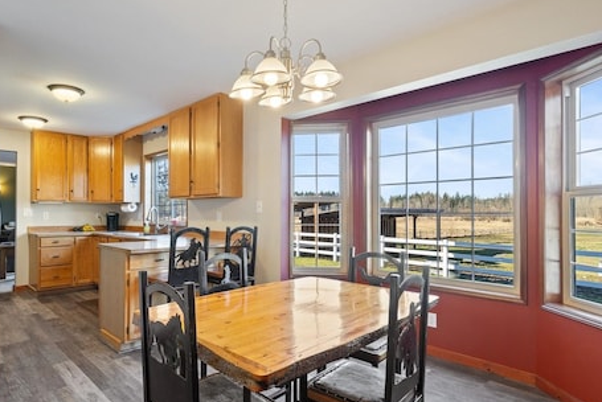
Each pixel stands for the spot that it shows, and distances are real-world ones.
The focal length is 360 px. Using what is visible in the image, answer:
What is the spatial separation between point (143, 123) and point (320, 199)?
2873 millimetres

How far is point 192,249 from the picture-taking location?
268 centimetres

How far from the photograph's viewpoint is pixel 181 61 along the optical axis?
2.91 metres

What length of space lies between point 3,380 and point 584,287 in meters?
3.97

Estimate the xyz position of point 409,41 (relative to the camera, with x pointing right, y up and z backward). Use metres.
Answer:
(0.75, 1.12, -2.69)

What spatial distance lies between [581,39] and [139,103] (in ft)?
12.4

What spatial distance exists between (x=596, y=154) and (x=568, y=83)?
517 mm

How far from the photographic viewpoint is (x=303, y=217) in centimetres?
370

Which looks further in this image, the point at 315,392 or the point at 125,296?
the point at 125,296

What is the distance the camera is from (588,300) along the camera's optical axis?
2.48m

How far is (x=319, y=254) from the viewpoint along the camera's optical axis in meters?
3.66

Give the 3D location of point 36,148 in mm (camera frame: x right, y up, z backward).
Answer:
(-3872, 764, -4917)

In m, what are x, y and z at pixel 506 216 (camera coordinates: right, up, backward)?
(1.54, -0.12, -2.93)

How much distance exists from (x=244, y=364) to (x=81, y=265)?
16.7 ft

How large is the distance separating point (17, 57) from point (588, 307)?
176 inches

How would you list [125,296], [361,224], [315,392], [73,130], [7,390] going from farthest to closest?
[73,130] → [361,224] → [125,296] → [7,390] → [315,392]

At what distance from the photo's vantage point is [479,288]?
9.83ft

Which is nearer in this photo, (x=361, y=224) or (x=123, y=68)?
(x=123, y=68)

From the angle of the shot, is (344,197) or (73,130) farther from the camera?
(73,130)

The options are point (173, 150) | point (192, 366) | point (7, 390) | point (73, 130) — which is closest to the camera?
point (192, 366)

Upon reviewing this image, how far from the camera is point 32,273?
15.8ft

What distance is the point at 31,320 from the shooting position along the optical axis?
357 centimetres

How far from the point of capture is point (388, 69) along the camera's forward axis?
2783mm
